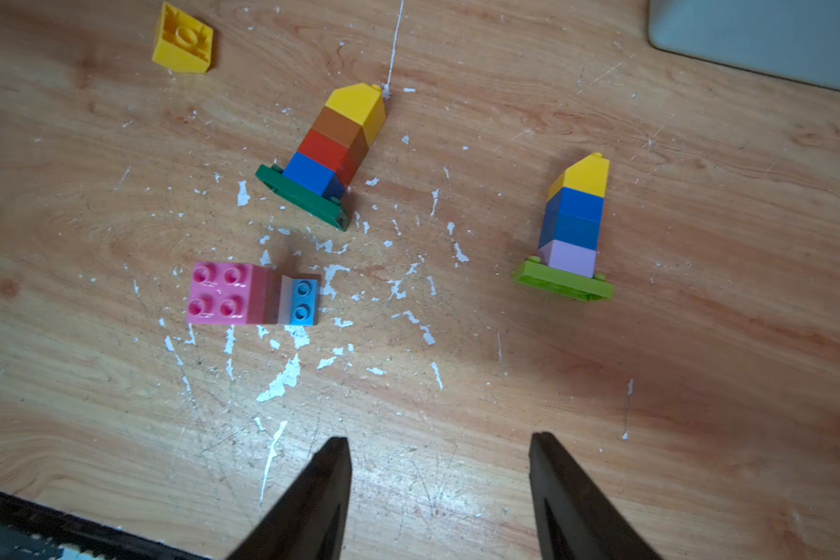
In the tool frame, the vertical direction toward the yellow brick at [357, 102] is up.
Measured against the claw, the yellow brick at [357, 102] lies left.
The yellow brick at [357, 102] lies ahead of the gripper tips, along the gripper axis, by 7.9 in.
